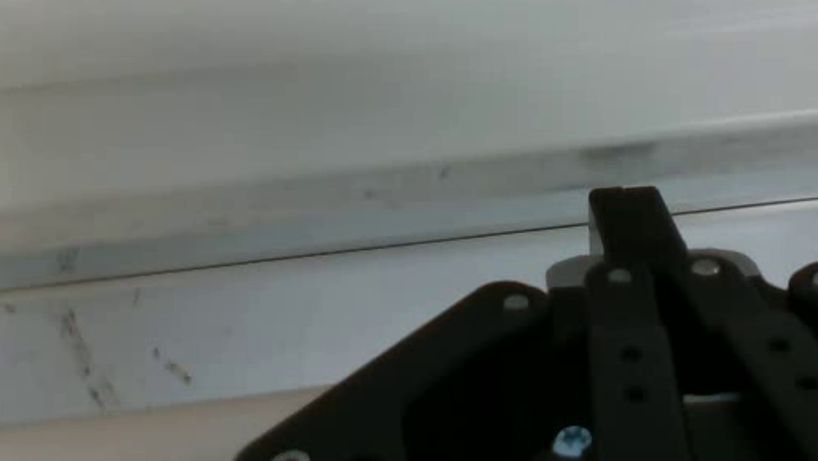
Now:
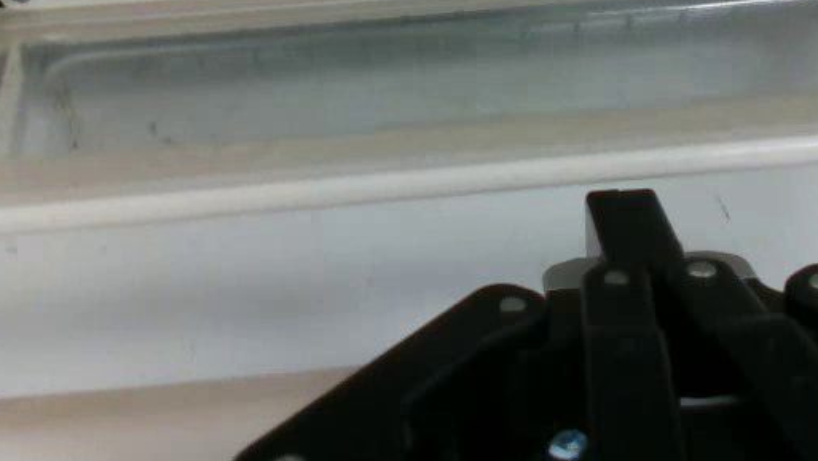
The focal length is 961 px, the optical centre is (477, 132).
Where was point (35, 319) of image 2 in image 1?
out of view
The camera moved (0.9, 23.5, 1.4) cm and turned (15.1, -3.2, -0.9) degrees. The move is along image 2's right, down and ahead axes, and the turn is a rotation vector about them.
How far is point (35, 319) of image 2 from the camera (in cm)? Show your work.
In image 1: out of view, so can't triangulate
Estimated depth ≈ 40.1 cm
